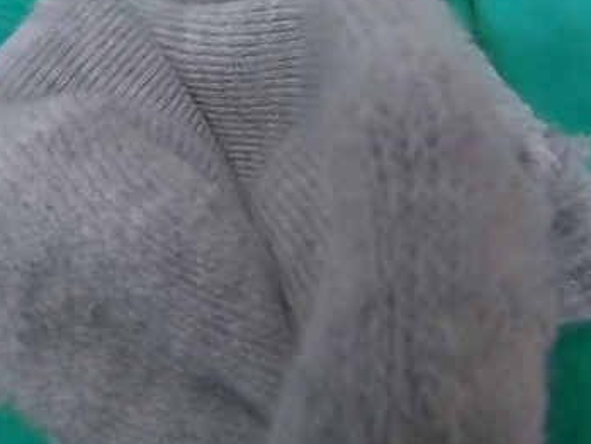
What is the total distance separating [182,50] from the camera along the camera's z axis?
0.09m

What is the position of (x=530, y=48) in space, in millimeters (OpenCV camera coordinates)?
(35, -26, 101)

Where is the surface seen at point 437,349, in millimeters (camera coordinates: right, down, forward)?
(16, 14, 76)

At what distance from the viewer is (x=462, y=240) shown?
0.264ft

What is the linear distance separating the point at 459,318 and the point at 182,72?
0.05m

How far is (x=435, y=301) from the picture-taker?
0.254 ft

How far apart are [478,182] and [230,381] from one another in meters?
0.04

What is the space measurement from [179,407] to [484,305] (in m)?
0.04

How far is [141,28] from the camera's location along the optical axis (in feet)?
0.29

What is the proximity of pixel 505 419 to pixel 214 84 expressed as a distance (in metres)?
0.05

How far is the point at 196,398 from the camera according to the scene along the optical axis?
62 millimetres

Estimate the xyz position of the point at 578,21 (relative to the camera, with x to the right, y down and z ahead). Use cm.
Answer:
(4.2, -3.0, 10.1)

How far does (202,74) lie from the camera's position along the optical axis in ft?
0.28

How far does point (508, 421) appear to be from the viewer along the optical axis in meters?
0.08

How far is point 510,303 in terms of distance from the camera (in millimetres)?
82

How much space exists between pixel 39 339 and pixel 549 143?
0.06m

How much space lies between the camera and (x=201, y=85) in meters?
0.09

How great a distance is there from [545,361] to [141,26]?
6.8cm
